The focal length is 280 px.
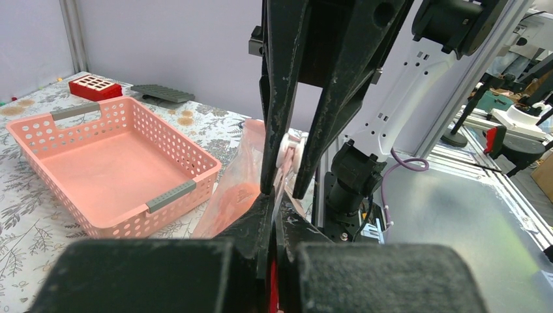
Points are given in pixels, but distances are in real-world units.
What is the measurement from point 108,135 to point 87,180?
133mm

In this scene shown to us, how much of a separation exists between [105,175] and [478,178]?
947 millimetres

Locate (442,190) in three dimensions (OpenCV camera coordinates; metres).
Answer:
(0.425, 0.079, 0.719)

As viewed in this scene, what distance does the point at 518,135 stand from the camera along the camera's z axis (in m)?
1.205

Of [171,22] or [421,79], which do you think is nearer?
[421,79]

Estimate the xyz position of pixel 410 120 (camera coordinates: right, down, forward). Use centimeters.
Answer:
(37.1, -10.9, 78.0)

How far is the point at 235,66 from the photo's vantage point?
2.533 ft

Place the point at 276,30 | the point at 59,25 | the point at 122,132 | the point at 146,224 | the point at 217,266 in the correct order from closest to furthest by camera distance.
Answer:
the point at 217,266 < the point at 276,30 < the point at 146,224 < the point at 122,132 < the point at 59,25

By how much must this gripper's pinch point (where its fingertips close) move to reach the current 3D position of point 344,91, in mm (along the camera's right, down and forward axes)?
(29, -46, -37)

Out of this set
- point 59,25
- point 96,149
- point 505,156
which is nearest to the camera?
point 96,149

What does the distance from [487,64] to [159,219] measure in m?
0.791

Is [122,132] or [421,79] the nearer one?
[421,79]

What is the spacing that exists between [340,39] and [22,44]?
2.774 feet

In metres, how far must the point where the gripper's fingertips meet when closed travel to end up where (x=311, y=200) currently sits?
0.446

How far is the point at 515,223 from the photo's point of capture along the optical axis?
673mm

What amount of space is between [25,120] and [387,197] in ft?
2.333

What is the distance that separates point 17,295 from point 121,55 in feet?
2.185

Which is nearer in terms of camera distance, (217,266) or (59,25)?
(217,266)

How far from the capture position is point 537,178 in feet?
8.367

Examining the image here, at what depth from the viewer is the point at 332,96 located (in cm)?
11.2

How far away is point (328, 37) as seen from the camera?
0.142 metres

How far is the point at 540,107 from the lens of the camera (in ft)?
3.560

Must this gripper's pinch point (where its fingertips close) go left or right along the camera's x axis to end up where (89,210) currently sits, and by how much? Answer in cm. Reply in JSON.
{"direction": "left", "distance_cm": 29.9}

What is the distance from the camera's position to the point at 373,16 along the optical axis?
106 mm

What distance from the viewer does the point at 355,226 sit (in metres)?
0.534

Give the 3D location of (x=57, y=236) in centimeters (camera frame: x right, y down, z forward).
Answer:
(-32.1, 11.2, 40.3)

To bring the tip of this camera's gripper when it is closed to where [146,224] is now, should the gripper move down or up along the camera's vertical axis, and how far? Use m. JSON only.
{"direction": "down", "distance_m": 0.076}
